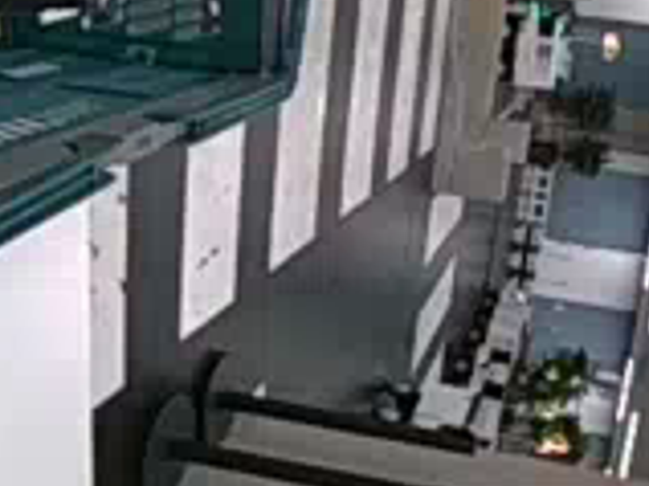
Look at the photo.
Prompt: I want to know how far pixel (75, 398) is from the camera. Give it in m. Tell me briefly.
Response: Around 0.63 metres.

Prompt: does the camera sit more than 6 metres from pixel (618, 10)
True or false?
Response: True

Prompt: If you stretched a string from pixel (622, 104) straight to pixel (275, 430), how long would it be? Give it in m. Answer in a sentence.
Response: My estimate is 11.00 metres.

